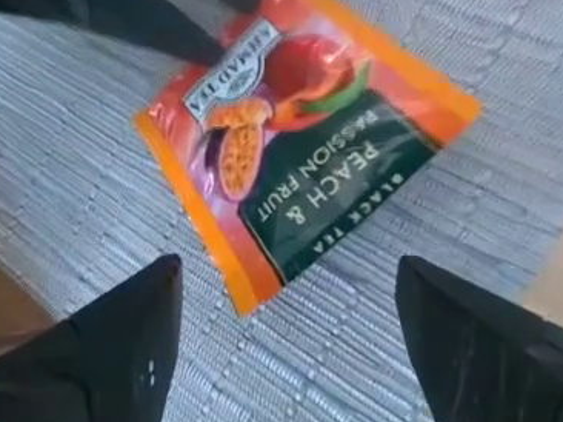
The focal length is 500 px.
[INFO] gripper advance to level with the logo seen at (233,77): 43 millimeters
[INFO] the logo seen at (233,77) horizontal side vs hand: left
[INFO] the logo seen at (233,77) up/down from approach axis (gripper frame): 39 millimeters up
